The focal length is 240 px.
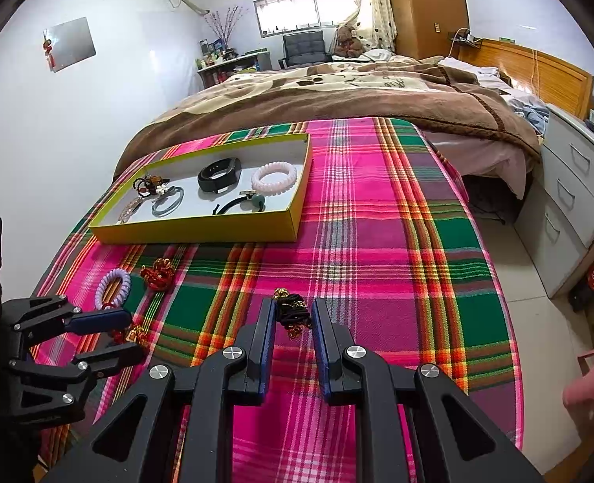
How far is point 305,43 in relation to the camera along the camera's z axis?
201.1 centimetres

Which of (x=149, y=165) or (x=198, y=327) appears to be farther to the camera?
(x=149, y=165)

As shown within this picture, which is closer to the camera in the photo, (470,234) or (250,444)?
(250,444)

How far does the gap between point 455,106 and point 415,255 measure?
29.06 inches

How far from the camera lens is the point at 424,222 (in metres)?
0.187

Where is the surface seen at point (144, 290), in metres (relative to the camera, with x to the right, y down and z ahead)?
(-0.139, 0.045, 0.187)

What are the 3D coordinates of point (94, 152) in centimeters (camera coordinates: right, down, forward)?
(-133.3, -60.1, 109.6)

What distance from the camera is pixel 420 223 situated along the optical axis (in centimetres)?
18.6

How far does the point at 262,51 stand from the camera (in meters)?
2.137

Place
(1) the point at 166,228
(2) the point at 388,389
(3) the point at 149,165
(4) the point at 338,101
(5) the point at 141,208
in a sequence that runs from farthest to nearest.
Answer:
(4) the point at 338,101, (3) the point at 149,165, (5) the point at 141,208, (1) the point at 166,228, (2) the point at 388,389

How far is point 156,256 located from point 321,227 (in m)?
0.166

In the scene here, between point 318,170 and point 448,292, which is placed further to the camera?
point 318,170

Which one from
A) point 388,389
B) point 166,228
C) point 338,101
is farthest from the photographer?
point 338,101

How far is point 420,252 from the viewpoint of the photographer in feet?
0.547

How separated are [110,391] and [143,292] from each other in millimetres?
98

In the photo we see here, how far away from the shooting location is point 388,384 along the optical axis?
0.202 ft

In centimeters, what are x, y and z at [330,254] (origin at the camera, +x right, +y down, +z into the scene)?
(2.5, 1.0, 18.2)

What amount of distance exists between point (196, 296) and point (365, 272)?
12.9cm

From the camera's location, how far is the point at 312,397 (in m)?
0.113

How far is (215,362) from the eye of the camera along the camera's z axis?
0.072 meters

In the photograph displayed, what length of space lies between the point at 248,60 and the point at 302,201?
280.2 centimetres

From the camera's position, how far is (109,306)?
16.4cm

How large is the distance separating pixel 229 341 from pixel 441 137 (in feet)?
2.397
